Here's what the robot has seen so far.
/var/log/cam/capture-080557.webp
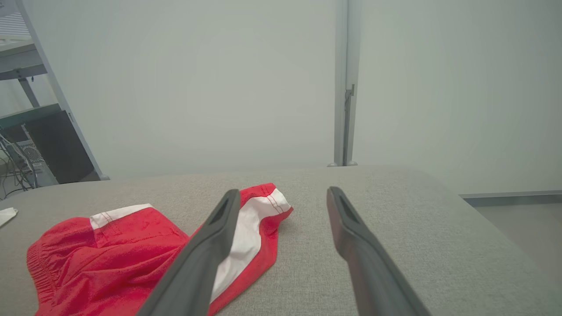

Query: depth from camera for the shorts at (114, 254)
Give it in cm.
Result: 23.5 cm
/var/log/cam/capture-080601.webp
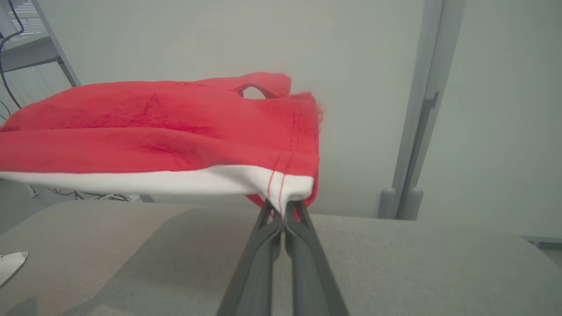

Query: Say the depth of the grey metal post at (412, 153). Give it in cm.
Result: 54.9 cm
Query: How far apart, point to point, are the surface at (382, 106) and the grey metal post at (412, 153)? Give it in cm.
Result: 15.2 cm
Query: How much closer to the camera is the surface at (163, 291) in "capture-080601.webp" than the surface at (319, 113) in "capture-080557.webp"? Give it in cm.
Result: 44.5 cm
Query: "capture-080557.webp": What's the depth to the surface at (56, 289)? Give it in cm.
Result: 22.7 cm
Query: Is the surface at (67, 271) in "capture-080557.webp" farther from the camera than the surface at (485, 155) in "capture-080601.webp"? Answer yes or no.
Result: no
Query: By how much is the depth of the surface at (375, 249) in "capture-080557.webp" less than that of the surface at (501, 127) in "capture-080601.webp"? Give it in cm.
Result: 38.9 cm
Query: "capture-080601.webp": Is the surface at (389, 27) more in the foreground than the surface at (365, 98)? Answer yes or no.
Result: yes
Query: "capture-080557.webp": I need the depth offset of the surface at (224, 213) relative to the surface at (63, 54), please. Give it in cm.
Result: -60.3 cm
